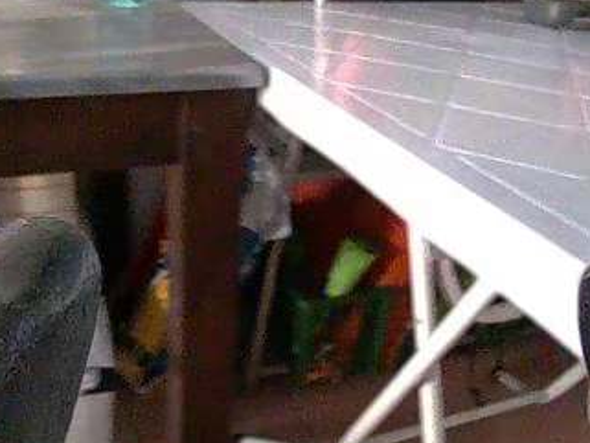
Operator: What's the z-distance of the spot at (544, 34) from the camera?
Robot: roughly 921 mm
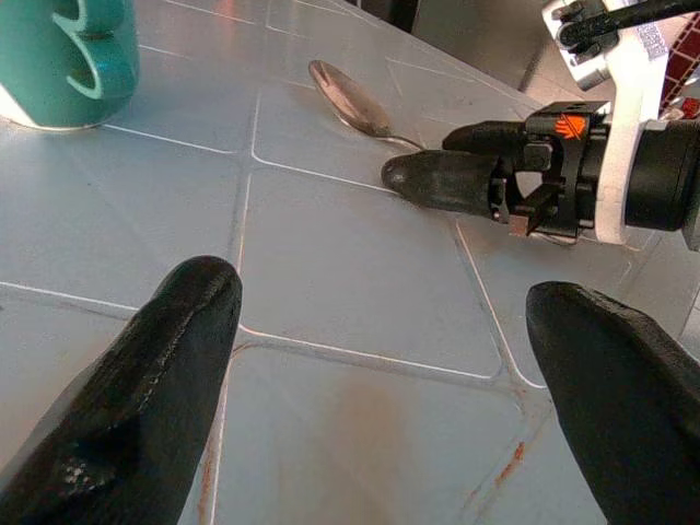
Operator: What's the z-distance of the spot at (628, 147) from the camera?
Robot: roughly 181 mm
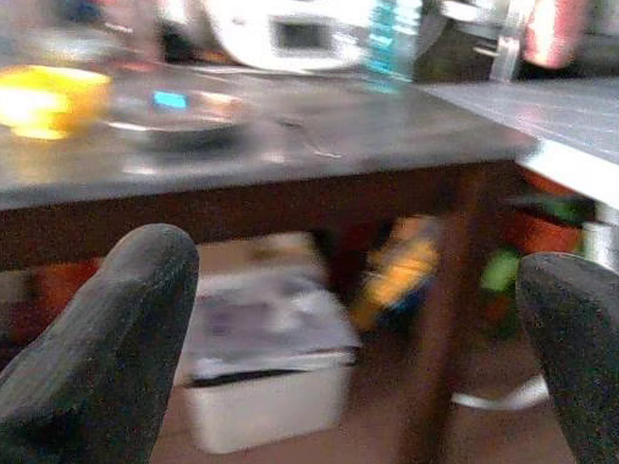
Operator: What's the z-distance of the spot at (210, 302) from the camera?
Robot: roughly 1023 mm
